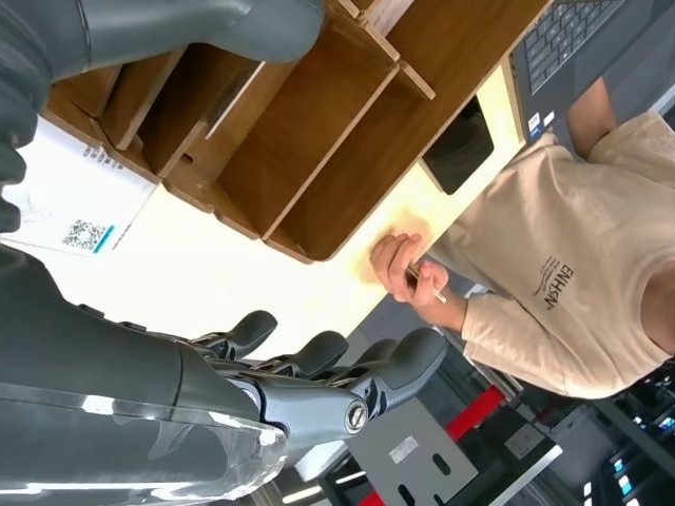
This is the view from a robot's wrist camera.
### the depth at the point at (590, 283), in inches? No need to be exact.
30 in.

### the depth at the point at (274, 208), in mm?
227 mm.

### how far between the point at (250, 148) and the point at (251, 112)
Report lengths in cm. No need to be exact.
2 cm.

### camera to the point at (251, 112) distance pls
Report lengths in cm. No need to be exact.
25 cm.

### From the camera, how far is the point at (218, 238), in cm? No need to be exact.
38 cm.

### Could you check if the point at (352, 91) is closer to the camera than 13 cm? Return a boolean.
False

